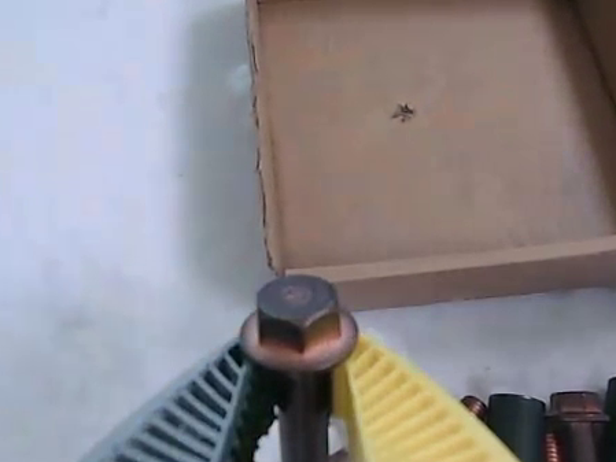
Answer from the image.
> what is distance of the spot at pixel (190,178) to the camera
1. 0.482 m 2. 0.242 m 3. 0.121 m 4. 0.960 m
2
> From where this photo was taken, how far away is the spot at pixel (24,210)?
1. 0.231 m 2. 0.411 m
1
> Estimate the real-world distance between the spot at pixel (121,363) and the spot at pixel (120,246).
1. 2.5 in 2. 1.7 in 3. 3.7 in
2
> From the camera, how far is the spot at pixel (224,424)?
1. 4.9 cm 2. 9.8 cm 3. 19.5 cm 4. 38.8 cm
2
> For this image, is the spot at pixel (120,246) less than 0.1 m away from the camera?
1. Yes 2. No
2
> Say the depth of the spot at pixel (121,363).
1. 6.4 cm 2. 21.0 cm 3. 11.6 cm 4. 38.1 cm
2
